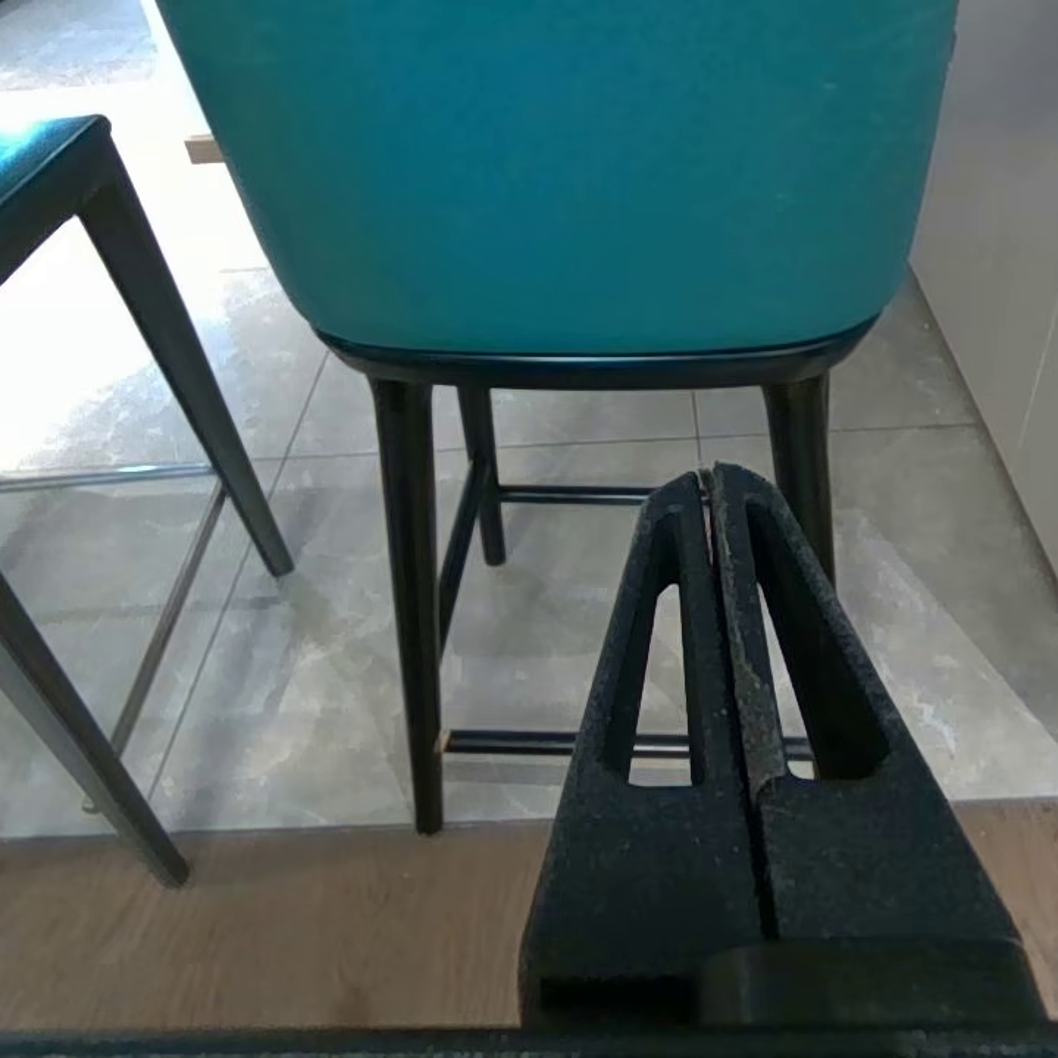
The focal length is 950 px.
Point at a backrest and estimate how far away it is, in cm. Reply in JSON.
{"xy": [548, 174], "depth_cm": 45.0}
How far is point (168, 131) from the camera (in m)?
2.416
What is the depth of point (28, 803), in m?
0.992
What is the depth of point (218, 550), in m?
1.264
